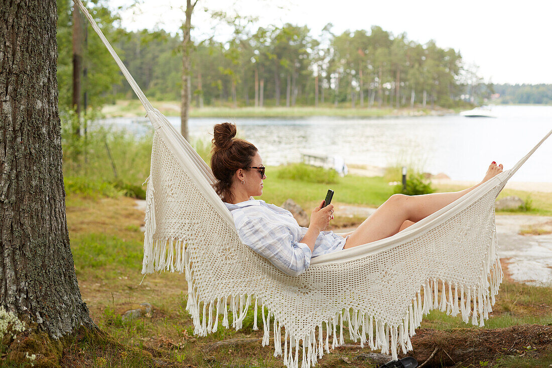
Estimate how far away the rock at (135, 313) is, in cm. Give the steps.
Edge pixels: (122, 315), (152, 309)
Real size ≈ 17.4 cm
Size in the image = √((152 − 122)² + (315 − 309)²) = 31 px
Focal length ≈ 430 px
Depth = focal length × real size / size in the image = 430 × 17.4 / 31 = 241.4 cm
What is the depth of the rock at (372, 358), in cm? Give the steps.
Edge pixels: (354, 357), (392, 359)
Real size ≈ 17.1 cm
Size in the image = √((392 − 354)² + (359 − 357)²) = 38 px
Depth = focal length × real size / size in the image = 430 × 17.1 / 38 = 193.5 cm
